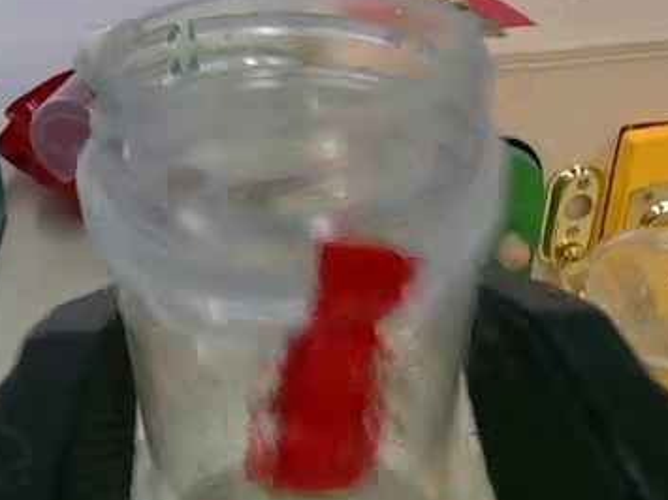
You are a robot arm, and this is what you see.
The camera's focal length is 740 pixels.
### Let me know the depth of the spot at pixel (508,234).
~28.6cm

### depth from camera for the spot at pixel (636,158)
~27.5cm

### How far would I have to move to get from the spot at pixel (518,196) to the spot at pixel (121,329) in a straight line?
~22.1cm

